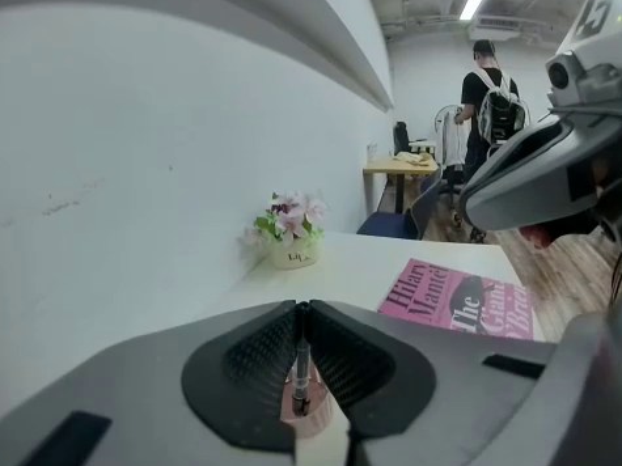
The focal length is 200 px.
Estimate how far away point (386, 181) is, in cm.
374.3
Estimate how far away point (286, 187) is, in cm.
63.4
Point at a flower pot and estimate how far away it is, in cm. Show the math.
Position in the image: (301, 251)
Endpoints: (270, 257), (320, 249)
Span in pixels = √((320 − 270)² + (257 − 249)²) = 51 px
Real span ≈ 12.3 cm
Depth = focal length × real span / span in pixels = 200 × 12.3 / 51 = 48.2 cm
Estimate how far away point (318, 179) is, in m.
0.86
